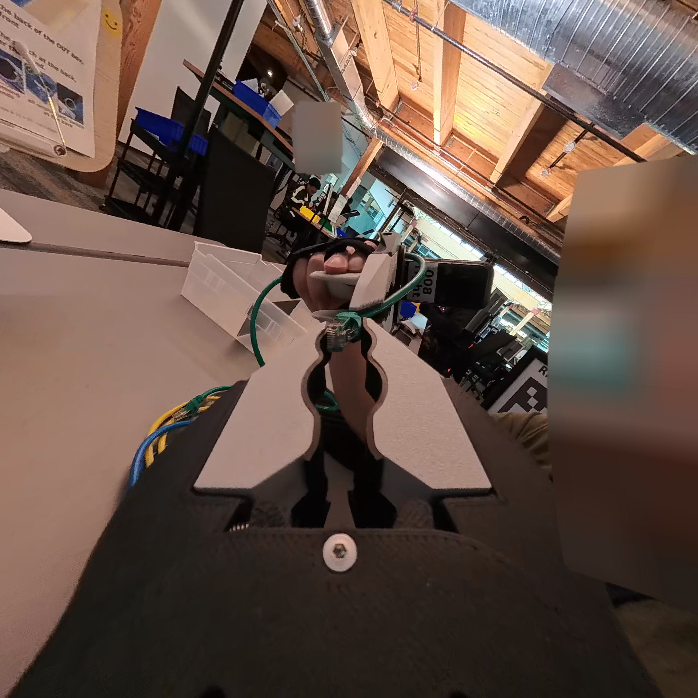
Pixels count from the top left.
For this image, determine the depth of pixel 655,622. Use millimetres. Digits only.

227

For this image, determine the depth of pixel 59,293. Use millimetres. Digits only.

363

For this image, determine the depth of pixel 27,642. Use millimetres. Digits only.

156

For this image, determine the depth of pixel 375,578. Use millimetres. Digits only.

47

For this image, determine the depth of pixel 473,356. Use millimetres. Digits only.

2264

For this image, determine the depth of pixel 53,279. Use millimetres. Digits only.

376

